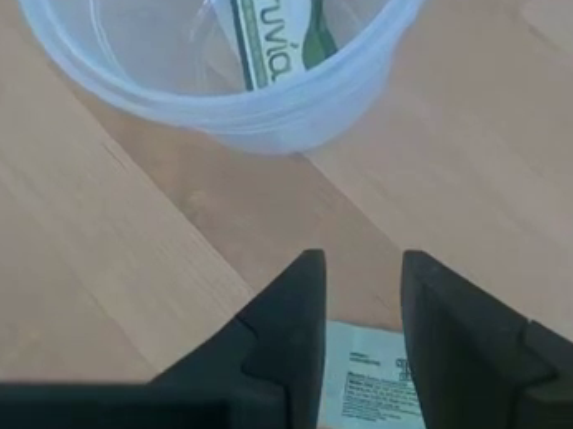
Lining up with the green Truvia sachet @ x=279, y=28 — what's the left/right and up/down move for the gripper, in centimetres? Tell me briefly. The move is 2.1 centimetres left and 4.2 centimetres up.
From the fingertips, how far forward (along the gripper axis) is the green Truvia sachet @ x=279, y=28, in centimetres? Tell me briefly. Roughly 12.0 centimetres.
